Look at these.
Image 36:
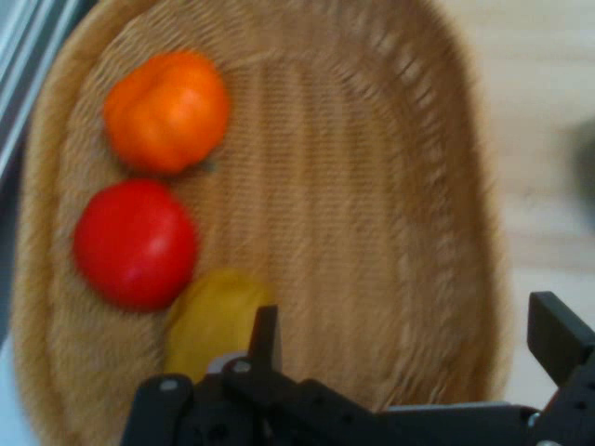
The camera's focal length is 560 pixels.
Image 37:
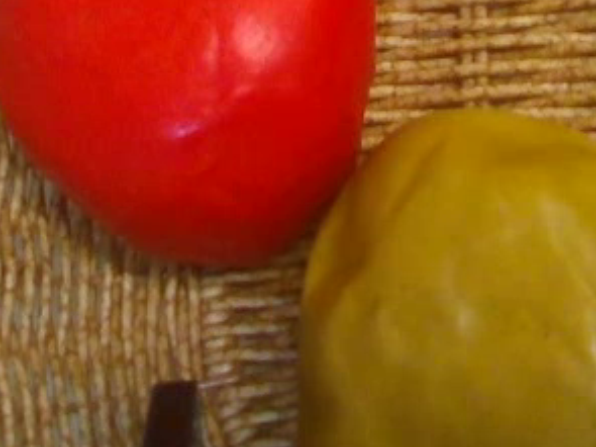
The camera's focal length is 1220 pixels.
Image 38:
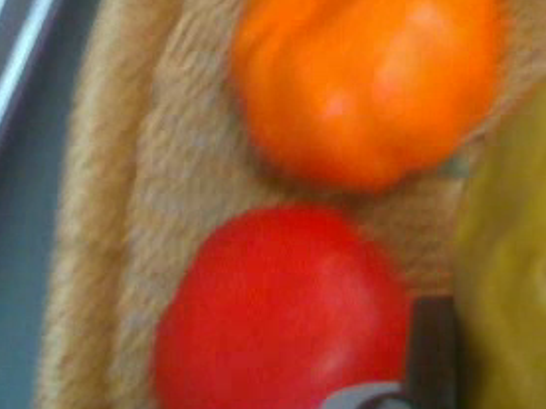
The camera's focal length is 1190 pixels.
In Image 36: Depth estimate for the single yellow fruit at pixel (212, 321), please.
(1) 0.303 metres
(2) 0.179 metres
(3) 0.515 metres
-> 1
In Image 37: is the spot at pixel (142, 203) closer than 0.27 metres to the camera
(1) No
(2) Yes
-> 2
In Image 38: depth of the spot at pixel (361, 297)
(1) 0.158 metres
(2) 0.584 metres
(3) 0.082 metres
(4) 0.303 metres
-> 4
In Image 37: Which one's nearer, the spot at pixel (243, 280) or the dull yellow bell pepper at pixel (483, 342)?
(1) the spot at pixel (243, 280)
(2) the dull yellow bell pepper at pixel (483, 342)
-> 2
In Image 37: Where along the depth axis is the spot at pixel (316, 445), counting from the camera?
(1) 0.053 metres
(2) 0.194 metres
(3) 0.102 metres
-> 2
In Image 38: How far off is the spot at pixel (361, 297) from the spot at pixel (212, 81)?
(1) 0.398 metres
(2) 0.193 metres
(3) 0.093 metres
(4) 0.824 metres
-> 3
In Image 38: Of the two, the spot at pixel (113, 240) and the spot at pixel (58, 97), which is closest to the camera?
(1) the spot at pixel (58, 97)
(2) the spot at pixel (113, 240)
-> 2
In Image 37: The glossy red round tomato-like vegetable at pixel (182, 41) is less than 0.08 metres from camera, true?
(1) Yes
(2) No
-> 2
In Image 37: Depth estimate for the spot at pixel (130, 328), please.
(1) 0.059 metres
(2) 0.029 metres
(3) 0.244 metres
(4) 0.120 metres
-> 3
